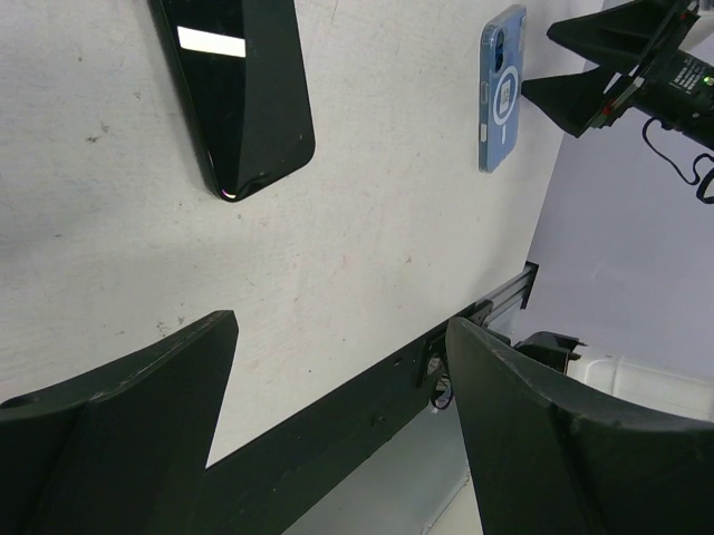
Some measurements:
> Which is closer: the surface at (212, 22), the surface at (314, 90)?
The surface at (212, 22)
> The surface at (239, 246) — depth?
Approximately 249 millimeters
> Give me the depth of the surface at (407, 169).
Approximately 359 millimeters
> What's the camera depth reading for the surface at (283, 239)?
Approximately 274 millimeters
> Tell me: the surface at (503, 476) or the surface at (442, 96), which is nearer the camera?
The surface at (503, 476)
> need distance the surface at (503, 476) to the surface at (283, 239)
Approximately 207 millimeters
